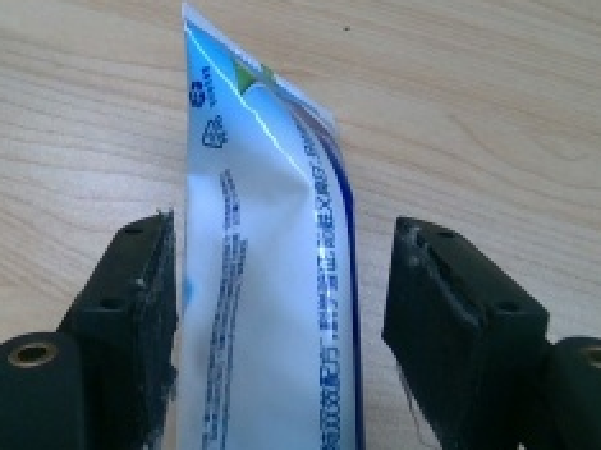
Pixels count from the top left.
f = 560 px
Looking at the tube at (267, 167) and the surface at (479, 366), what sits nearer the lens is the surface at (479, 366).
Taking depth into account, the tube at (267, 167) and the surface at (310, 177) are one centimetre apart.
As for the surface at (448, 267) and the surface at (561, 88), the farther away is the surface at (561, 88).
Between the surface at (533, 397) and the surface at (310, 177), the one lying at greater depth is the surface at (310, 177).
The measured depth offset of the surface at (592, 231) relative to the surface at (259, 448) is seven centimetres.
